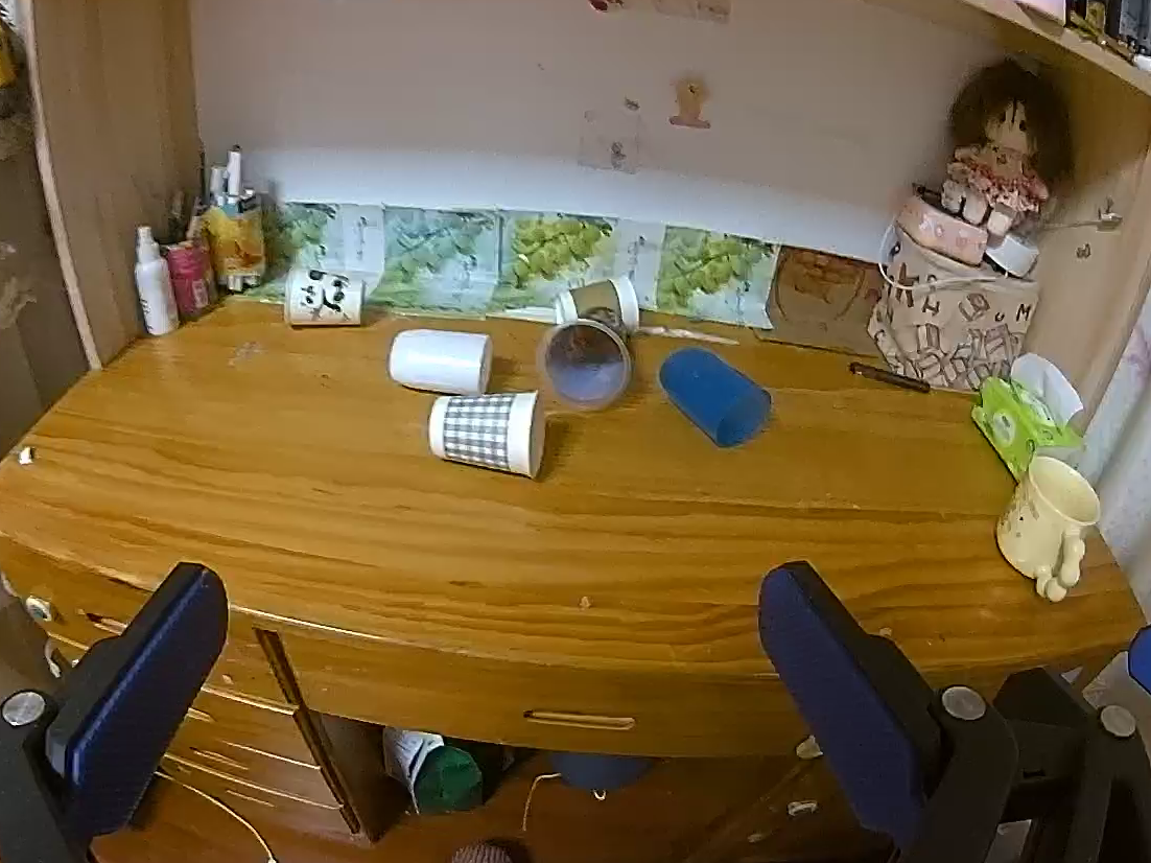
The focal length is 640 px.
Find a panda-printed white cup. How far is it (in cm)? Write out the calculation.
Location: (325, 298)
Edges: (285, 298), (365, 298)
Apparent size = 365 - 285 = 80 px
Physical size: about 9.0 cm
Distance = focal length * physical size / apparent size = 640 * 9.0 / 80 = 72.0 cm
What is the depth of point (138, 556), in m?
0.429
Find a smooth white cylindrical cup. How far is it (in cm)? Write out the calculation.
Location: (442, 360)
Edges: (387, 358), (489, 366)
Apparent size = sqrt((489 - 387)^2 + (366 - 358)^2) = 102 px
Physical size: about 9.8 cm
Distance = focal length * physical size / apparent size = 640 * 9.8 / 102 = 61.5 cm
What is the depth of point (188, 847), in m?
0.767
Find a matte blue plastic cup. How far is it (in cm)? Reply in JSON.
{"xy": [713, 397], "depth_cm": 55.6}
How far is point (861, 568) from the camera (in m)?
0.437
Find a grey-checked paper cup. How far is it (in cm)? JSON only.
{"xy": [487, 430], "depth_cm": 49.9}
